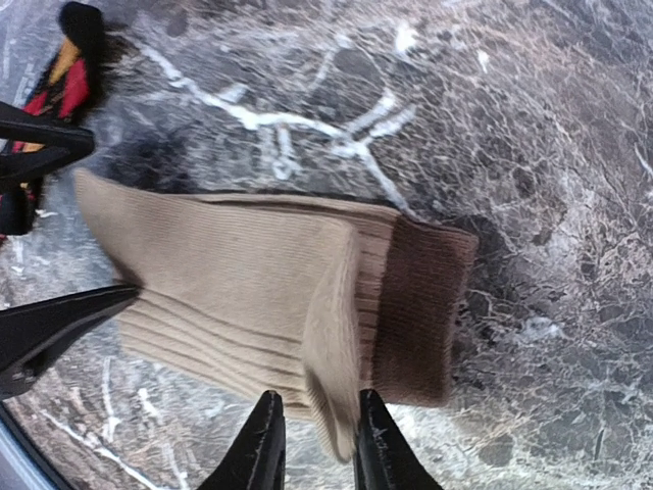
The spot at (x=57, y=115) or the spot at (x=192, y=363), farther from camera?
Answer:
The spot at (x=57, y=115) is deeper.
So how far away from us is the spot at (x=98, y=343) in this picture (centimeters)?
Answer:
17.5 centimetres, roughly.
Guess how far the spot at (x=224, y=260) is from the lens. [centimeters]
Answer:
It's 13.3 centimetres away.
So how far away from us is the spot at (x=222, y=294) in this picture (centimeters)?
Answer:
It's roughly 13.5 centimetres from the lens.
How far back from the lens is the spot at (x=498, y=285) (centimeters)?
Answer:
It's about 11.2 centimetres away.
